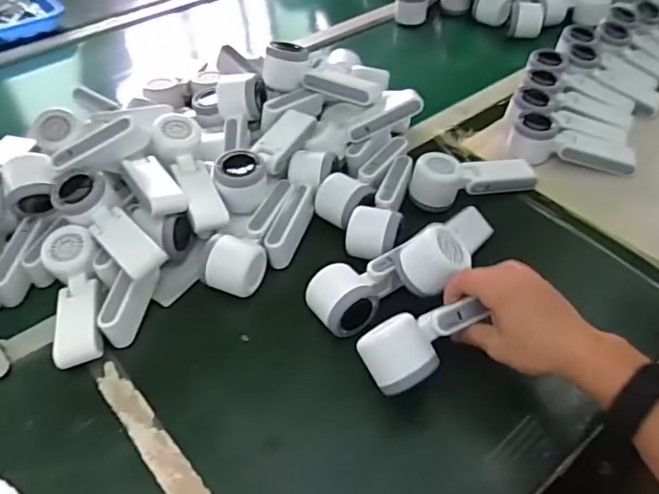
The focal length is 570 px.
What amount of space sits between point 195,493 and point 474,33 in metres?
0.968

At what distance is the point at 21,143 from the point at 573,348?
676mm

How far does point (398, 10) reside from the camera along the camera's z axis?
107.9 cm

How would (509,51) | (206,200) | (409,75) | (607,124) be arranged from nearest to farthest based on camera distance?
(206,200)
(607,124)
(509,51)
(409,75)

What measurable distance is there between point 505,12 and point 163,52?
134.1cm

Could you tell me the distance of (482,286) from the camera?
0.495m

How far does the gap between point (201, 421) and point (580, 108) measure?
0.660 meters

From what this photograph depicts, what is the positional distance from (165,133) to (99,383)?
29.8cm

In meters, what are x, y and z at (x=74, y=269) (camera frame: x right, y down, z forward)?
(-0.268, 0.024, 0.600)

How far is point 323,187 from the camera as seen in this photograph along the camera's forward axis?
66.5 cm

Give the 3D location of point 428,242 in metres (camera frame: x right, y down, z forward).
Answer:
(0.095, -0.004, 0.539)

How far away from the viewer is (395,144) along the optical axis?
73.2cm

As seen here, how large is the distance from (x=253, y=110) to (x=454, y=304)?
0.378m

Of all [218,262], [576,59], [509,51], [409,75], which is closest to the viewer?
[218,262]

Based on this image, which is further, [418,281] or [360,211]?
[360,211]

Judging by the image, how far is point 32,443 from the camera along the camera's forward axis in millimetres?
493

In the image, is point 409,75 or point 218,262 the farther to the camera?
point 409,75

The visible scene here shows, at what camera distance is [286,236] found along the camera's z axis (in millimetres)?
627

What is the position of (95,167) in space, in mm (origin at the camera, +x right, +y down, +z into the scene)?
(-257, -88, 626)

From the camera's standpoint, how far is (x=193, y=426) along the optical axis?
19.77 inches

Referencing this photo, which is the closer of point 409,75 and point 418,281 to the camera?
point 418,281

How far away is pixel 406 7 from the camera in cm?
107.4

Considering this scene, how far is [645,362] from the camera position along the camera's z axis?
1.344 ft
